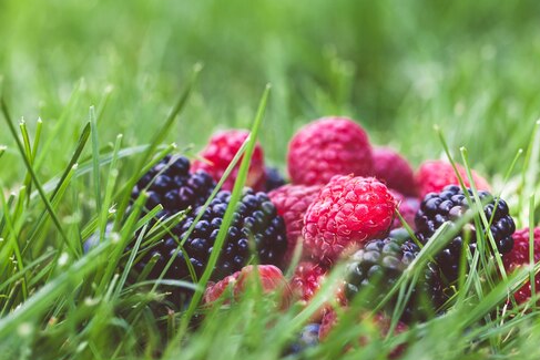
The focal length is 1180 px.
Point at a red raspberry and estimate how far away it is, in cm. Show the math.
Pixel: (347, 215)
Opposite edges: (304, 243), (387, 188)
Size in the image = √((387 - 304)² + (243 - 188)²) = 100 px
Actual size ≈ 2.1 cm
Depth = focal length × actual size / size in the image = 1180 × 2.1 / 100 = 24.8 cm
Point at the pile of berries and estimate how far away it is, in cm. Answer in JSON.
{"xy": [335, 227], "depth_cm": 24.5}
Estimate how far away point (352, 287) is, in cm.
23.7
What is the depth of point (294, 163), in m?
0.294
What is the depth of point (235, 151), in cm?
29.3
